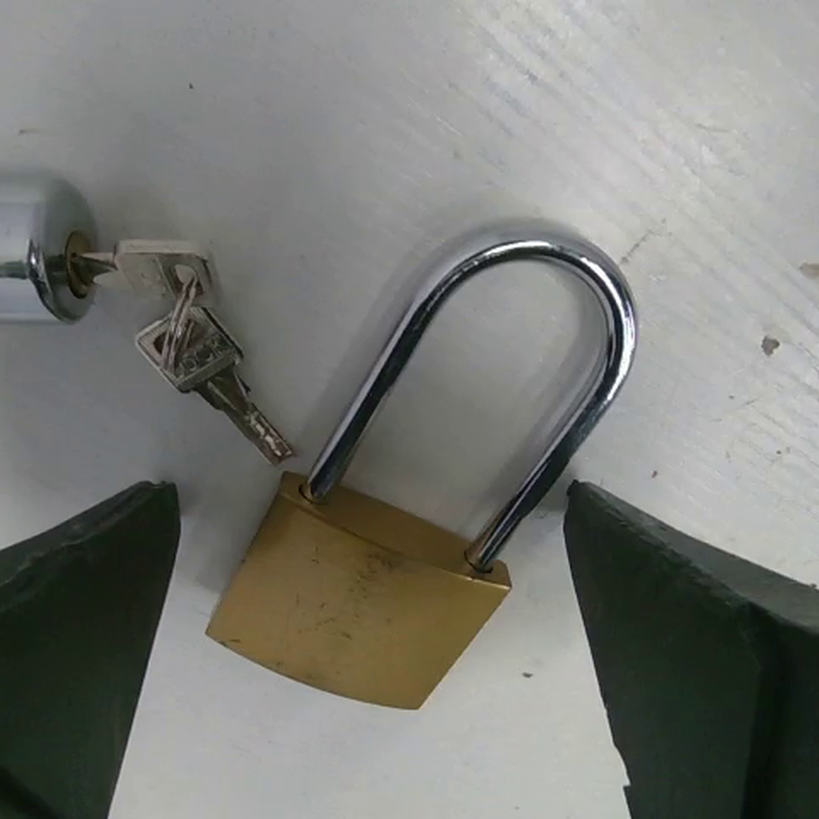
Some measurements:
(1) Shifting the small key near (205, 367) which way, left or right in the camera view, would widen the horizontal gap between it and the padlock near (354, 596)?
Solution: left
(2) If you trim the photo inward from its right edge, which gets cut off first, the small key near (205, 367) or the padlock?
Solution: the padlock
(3) If objects in the photo were listed from top to bottom, which of the steel shackle or the padlock would come earlier?
Solution: the steel shackle
